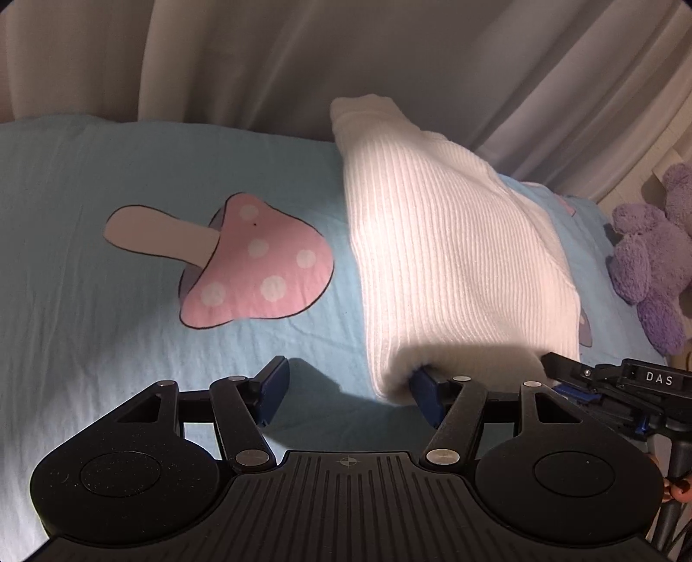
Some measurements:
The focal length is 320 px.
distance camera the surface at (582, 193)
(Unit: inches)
23.7 in

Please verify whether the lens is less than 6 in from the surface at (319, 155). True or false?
false

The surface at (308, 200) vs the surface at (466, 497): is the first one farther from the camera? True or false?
true

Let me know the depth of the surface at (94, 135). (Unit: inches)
7.6 in

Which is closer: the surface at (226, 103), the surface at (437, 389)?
the surface at (437, 389)

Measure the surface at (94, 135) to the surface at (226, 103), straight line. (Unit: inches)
6.5 in

